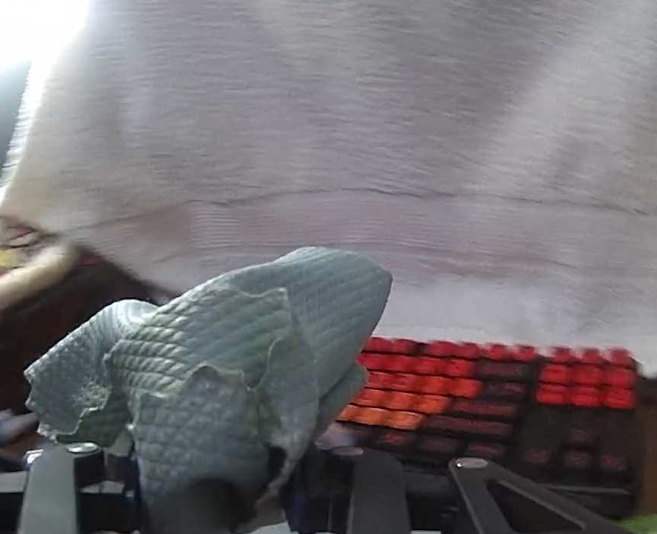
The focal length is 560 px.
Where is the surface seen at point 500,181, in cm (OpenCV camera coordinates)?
(11.2, -5.5, 35.4)

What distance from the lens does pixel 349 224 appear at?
1.322 ft

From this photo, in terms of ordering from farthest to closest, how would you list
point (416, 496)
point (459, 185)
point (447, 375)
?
point (459, 185), point (447, 375), point (416, 496)

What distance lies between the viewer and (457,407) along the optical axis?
291 millimetres

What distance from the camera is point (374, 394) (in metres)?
0.318

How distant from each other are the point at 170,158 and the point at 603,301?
1.035ft

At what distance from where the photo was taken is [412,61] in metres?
0.346

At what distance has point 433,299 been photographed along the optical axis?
1.304ft

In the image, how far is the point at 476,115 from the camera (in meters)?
0.348

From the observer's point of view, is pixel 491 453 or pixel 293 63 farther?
pixel 293 63

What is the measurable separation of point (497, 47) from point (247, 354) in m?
0.299

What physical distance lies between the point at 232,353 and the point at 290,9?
315 millimetres

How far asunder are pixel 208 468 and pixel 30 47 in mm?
543

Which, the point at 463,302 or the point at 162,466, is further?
the point at 463,302

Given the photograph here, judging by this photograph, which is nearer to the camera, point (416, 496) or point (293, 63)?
point (416, 496)

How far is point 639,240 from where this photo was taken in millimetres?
323

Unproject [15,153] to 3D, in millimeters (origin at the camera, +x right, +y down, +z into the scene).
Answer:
(-227, -87, 368)

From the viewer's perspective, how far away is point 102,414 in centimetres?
10.8

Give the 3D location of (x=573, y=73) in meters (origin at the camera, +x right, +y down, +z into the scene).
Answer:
(0.156, -0.117, 0.315)

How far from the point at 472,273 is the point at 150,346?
31.3cm

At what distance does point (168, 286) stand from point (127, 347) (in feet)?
1.059

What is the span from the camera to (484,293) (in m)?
0.384

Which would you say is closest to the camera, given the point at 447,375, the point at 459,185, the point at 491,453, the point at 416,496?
the point at 416,496
